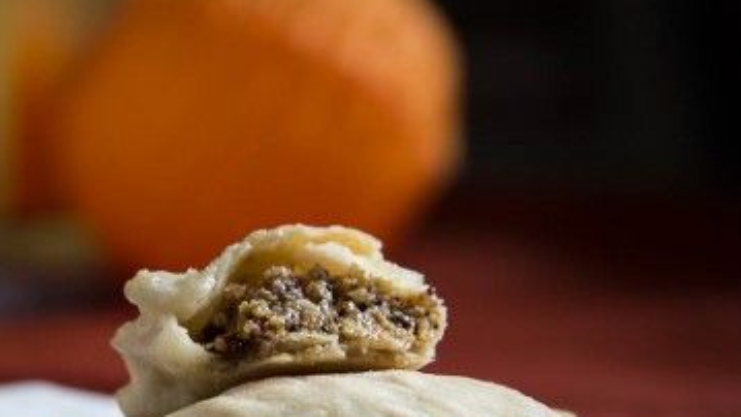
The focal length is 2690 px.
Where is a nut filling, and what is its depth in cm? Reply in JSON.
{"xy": [314, 316], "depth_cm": 39.8}
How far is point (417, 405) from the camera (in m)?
0.380
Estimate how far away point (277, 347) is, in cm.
39.4
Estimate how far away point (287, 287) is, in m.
0.400
